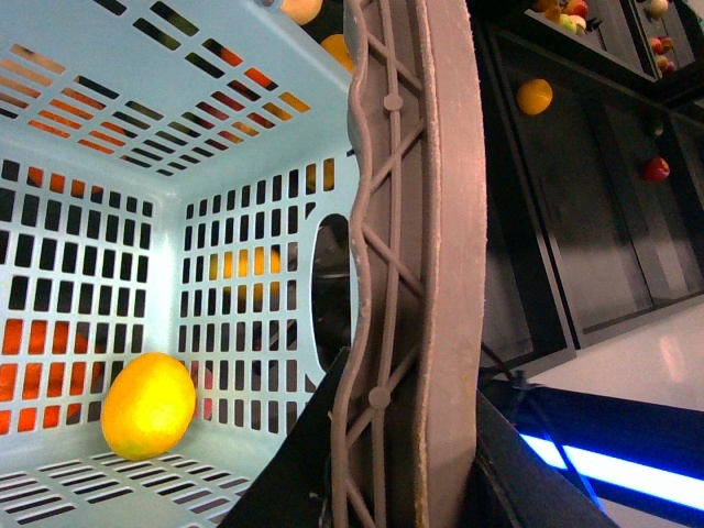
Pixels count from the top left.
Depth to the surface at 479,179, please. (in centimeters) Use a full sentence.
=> The depth of the surface at 479,179 is 7.5cm.
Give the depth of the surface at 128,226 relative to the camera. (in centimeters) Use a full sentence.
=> The surface at 128,226 lies at roughly 34.3cm from the camera.
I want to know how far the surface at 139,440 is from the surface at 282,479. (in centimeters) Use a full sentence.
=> The segment joining the surface at 139,440 and the surface at 282,479 has a length of 26.7cm.
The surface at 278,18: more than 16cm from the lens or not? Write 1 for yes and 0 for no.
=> 1
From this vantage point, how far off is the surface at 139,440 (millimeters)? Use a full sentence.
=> The estimated depth of the surface at 139,440 from the camera is 283mm.
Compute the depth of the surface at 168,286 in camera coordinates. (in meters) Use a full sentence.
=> The z-distance from the camera to the surface at 168,286 is 0.357m.
